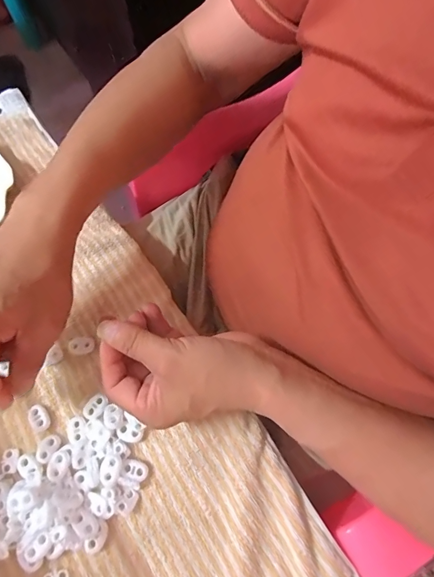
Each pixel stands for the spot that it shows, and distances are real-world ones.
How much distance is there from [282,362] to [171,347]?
8.1cm

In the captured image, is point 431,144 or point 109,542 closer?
point 431,144

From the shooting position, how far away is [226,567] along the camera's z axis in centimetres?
28.3

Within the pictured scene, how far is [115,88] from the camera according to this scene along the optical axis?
0.344 m

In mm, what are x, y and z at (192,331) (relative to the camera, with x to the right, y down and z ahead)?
(-22, 38, 343)

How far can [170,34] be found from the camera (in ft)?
1.180

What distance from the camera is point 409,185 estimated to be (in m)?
0.234

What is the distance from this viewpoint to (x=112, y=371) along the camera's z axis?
29.2 centimetres

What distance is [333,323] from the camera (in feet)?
0.935

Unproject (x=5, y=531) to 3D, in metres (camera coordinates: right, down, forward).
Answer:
(-0.156, 0.179, 0.287)

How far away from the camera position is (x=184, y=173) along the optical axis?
19.09 inches

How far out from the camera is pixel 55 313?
274 millimetres

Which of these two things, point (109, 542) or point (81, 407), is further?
point (81, 407)

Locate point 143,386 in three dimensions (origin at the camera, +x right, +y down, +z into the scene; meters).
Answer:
(-0.055, 0.073, 0.290)

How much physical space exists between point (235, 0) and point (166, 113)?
0.112m

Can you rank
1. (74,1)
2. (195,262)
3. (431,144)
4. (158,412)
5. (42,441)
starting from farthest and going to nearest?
(74,1)
(195,262)
(42,441)
(158,412)
(431,144)

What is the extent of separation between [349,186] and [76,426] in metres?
0.280

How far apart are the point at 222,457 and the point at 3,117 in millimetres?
448

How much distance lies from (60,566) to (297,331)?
0.807 feet

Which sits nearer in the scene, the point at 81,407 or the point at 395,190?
the point at 395,190

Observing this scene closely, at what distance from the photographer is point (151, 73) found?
35.0 cm

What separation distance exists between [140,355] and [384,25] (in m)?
0.254

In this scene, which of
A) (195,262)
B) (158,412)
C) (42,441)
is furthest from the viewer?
(195,262)
